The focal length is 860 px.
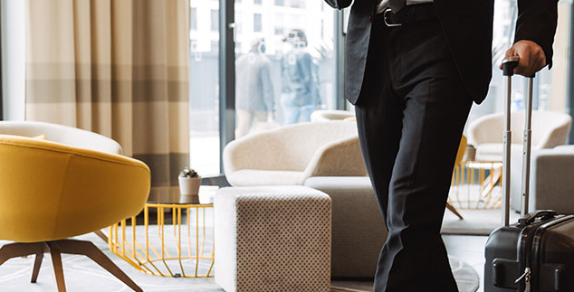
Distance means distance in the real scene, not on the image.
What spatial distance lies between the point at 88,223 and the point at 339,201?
3.42ft

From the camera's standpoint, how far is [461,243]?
15.0 feet

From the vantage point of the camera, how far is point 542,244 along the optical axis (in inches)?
69.4

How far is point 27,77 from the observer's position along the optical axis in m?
4.67

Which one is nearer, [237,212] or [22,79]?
[237,212]

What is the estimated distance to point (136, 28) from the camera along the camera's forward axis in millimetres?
5275

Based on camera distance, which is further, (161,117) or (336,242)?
(161,117)

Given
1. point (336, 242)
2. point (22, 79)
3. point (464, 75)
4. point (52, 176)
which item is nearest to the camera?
point (464, 75)

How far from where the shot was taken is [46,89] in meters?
4.72

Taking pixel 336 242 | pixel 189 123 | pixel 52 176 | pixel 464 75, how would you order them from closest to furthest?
pixel 464 75, pixel 52 176, pixel 336 242, pixel 189 123

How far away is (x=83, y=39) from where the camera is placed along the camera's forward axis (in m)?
4.85

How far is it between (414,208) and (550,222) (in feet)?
0.94

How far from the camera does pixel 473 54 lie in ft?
6.04

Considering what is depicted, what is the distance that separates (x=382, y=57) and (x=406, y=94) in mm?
97

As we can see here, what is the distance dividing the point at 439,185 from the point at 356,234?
5.50 feet

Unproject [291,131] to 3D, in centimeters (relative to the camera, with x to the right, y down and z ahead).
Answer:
(2, -8, 467)

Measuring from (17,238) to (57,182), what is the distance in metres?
0.26

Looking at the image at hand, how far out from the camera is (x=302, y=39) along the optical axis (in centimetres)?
723

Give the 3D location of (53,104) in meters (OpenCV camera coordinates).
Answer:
(-1.30, -0.23, 4.74)

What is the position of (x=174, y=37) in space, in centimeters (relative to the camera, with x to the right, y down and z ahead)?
(-72, -69, 545)

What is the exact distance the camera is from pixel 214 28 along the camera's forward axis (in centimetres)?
630

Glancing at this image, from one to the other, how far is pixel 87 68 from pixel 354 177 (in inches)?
75.3
